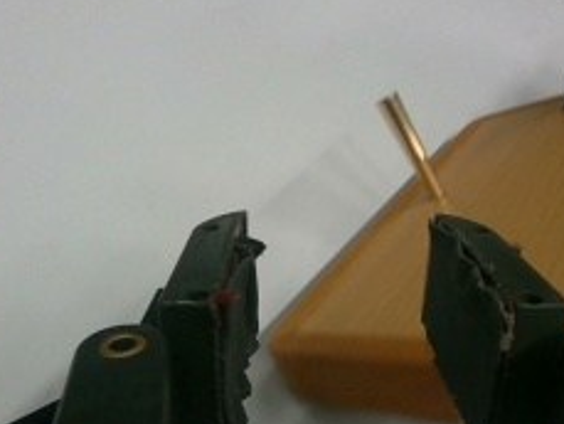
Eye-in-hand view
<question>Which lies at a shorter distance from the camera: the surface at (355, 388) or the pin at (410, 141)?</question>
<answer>surface at (355, 388)</answer>
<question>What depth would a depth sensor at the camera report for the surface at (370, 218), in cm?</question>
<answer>21.7</answer>
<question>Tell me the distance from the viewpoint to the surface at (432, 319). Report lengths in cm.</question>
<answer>9.8</answer>
